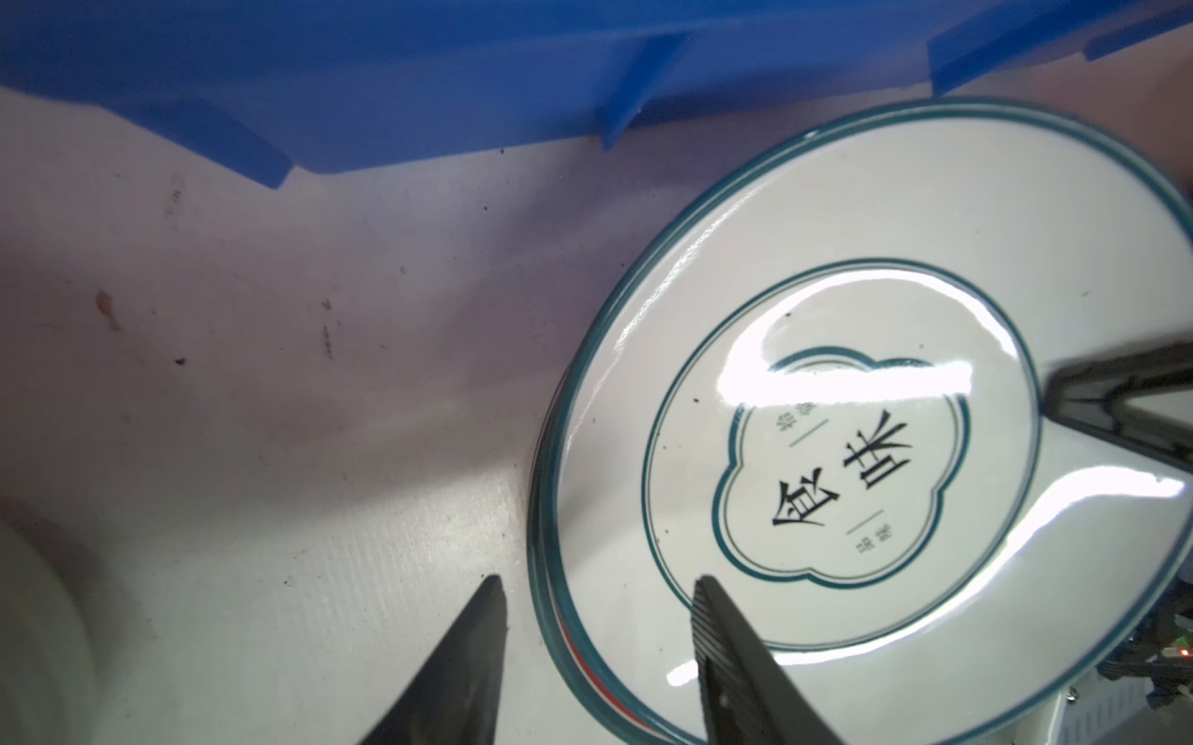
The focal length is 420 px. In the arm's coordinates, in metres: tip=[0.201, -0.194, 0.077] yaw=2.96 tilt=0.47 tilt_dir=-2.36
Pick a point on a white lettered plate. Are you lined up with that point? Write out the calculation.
White lettered plate: at (839, 452)
Spot straight below the gripper: (569, 549)
Offset right in the picture ≈ 0.087 m
Offset up in the picture ≈ 0.021 m
Picture right, in the arm's axes = (cos(yaw), sin(yaw)) = (cos(2.96), sin(2.96)) = (-0.984, 0.181)
Picture up, in the arm's axes = (-sin(yaw), cos(yaw)) = (-0.181, -0.984)
Move = offset right · picture right + offset up · picture up = 0.087 · (-0.984, 0.181) + 0.021 · (-0.181, -0.984) = (-0.089, -0.005) m
New position = tip + move = (0.201, -0.194) + (-0.089, -0.005) = (0.112, -0.199) m
Length of the move = √((-0.089)² + (-0.005)²) = 0.089 m
Lined up (within 0.02 m)? 0.089 ≥ 0.02, so no
